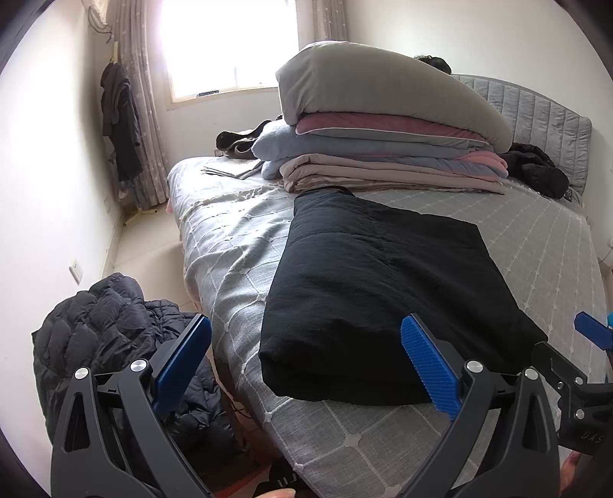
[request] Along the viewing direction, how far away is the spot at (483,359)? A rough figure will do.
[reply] 0.15 m
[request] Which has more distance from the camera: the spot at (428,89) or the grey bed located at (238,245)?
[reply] The spot at (428,89)
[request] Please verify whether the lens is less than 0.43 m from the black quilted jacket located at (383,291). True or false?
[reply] True
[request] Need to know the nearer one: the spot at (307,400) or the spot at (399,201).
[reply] The spot at (307,400)
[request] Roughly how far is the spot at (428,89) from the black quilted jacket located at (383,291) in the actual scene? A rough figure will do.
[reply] 0.70 m
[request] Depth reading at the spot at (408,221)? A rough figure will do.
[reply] 0.33 m
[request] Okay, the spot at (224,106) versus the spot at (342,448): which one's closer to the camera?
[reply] The spot at (342,448)
